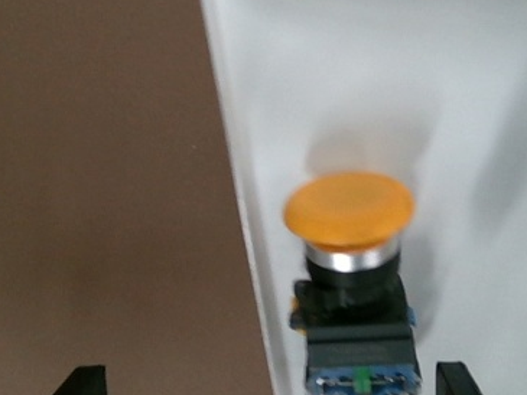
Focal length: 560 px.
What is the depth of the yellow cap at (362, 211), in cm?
16.8
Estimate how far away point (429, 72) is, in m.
0.181
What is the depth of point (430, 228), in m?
0.201
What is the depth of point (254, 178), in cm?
19.9
